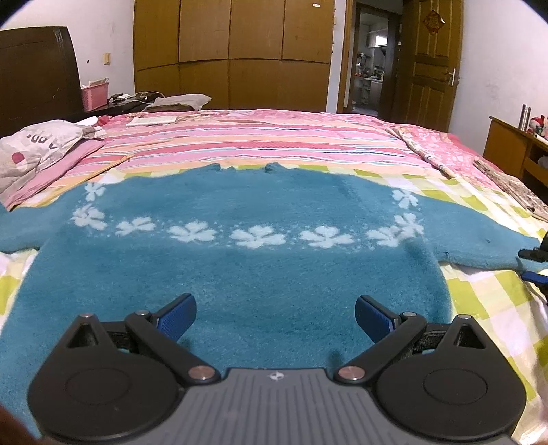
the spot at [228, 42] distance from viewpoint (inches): 61.5
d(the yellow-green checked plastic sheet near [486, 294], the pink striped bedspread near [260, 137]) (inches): 24.0
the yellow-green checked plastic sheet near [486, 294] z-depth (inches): 8.7
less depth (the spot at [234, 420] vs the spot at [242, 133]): spot at [234, 420]
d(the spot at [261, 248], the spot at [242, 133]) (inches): 20.5
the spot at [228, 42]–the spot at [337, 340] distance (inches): 85.2
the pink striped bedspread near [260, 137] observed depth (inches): 25.3
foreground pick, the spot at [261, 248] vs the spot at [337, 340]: spot at [337, 340]
